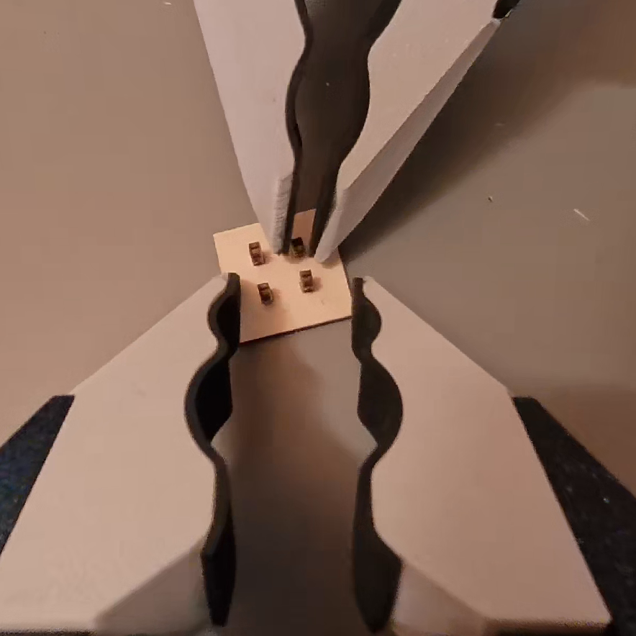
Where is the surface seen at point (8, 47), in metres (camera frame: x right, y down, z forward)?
(-0.097, -0.084, 0.183)

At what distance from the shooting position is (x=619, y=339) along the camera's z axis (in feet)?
0.493

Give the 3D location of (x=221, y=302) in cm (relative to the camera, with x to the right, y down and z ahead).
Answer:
(-2.0, -0.3, 12.2)

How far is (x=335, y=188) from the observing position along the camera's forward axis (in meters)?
0.133

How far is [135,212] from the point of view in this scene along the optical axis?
0.165 metres

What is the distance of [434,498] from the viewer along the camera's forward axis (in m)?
0.077

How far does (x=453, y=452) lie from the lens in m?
0.085

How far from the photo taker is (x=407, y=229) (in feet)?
0.528

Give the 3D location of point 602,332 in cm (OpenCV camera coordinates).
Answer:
(7.2, 0.4, 15.1)

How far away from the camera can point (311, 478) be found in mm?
142

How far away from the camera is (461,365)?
0.104 meters

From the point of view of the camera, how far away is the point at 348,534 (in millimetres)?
138
